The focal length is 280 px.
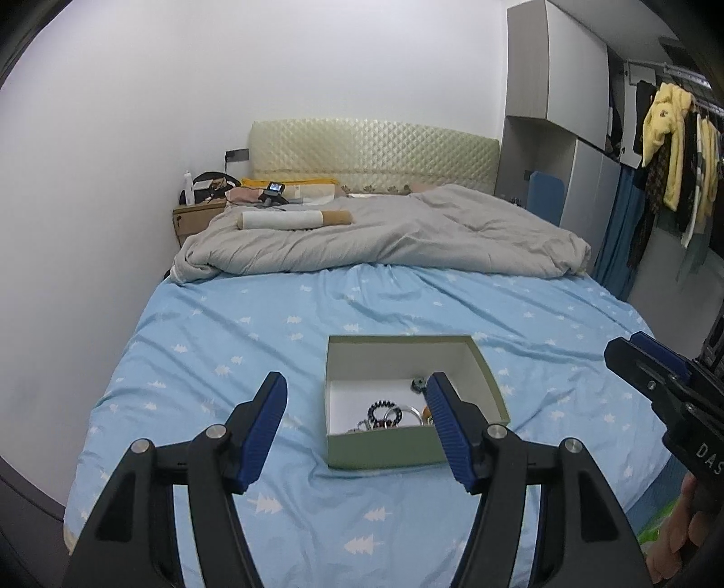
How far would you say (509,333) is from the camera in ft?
1.997

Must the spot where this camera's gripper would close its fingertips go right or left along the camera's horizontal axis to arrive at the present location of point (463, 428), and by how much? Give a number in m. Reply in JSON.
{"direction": "right", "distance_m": 0.036}

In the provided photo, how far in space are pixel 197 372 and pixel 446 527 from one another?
500 millimetres

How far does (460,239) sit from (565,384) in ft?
1.955

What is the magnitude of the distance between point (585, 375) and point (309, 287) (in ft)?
2.463

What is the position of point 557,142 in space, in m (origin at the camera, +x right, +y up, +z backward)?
(1.493, 1.196, -1.397)

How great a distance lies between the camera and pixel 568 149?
1317mm

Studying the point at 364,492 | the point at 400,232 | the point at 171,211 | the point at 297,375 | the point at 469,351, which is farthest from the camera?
the point at 171,211

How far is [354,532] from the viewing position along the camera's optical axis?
267 mm

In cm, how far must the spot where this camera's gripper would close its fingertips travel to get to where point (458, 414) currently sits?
5.5

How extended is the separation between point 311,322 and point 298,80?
1705mm

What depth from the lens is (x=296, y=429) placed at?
396 mm

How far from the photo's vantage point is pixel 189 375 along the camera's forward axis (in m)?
0.458

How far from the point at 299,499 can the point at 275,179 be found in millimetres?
1785

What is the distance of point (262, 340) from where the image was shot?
55.3cm

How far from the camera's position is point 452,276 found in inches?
32.54

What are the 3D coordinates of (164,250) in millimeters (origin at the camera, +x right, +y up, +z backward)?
(-1101, 304, -1315)

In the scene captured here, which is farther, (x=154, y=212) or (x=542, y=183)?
(x=542, y=183)

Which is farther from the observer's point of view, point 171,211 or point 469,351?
point 171,211

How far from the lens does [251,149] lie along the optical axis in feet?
5.128

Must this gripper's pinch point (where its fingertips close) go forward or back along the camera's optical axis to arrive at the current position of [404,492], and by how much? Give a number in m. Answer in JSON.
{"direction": "forward", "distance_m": 0.187}

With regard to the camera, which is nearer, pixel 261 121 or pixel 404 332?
pixel 404 332

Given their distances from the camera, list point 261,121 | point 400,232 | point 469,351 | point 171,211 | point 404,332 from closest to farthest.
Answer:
1. point 469,351
2. point 404,332
3. point 400,232
4. point 171,211
5. point 261,121

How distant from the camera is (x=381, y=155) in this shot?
1651 mm

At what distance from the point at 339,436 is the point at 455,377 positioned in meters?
0.286

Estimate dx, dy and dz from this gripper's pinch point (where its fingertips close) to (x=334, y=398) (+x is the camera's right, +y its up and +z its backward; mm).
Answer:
(-37, -127, -325)

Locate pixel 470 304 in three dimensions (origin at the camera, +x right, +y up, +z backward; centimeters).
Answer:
(30.4, -0.3, -69.7)
